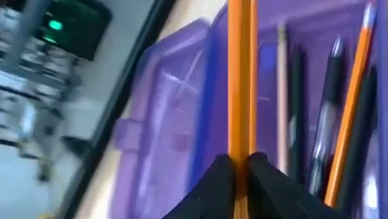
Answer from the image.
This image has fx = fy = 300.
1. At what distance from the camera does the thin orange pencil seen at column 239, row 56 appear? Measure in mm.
Approximately 93 mm.
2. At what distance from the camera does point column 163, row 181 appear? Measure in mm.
Approximately 315 mm.
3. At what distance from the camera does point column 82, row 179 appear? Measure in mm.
Approximately 412 mm.
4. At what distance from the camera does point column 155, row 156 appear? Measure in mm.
Approximately 337 mm.
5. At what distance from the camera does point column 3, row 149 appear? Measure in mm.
Approximately 3352 mm.
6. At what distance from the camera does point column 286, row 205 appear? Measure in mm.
Approximately 66 mm.
